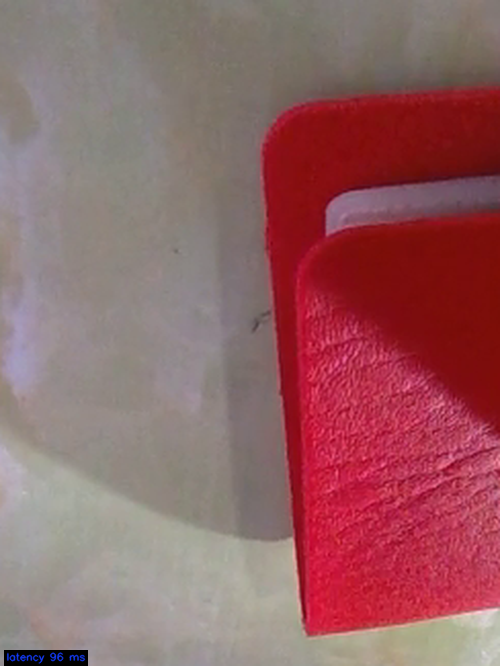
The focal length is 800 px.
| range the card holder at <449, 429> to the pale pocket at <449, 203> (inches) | 1 |
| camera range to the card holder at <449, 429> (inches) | 4 |
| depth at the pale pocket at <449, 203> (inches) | 4 |
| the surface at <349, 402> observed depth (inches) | 4 |
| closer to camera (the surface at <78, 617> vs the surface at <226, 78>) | surface at <226, 78> |
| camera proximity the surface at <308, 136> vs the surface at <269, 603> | surface at <308, 136> |
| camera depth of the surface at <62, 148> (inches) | 4 |
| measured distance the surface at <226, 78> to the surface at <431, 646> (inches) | 4 |
